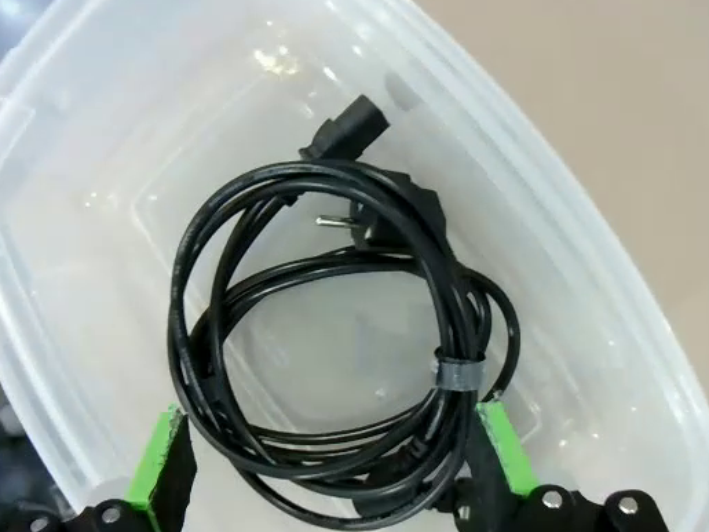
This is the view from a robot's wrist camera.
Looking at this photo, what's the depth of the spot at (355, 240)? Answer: Close to 23.6 centimetres.
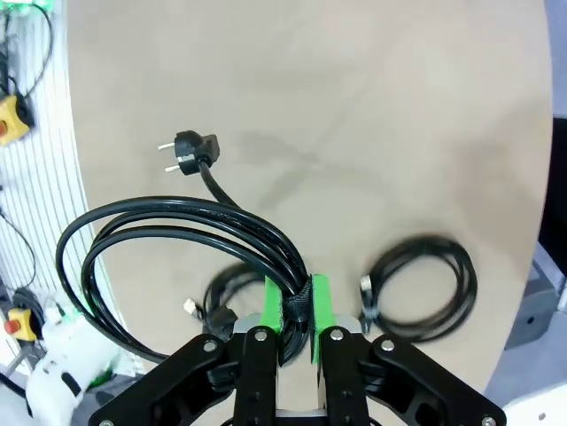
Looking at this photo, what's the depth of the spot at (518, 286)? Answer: Close to 36.2 centimetres.
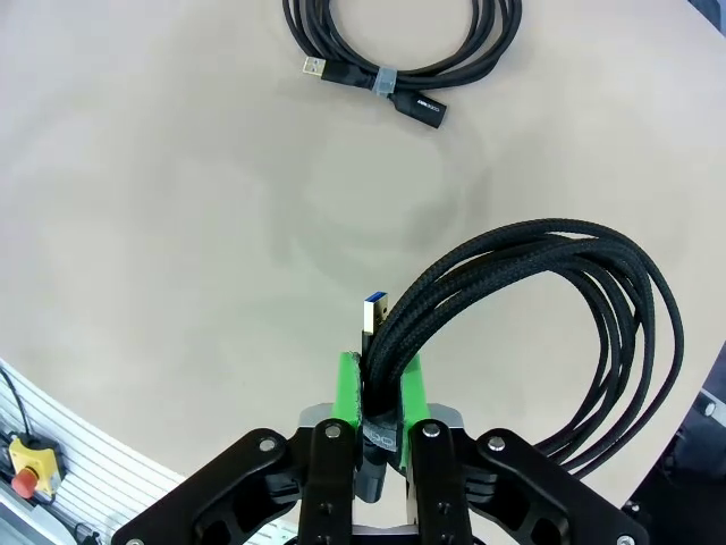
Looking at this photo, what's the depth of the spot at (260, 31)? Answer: Close to 23.7 centimetres.
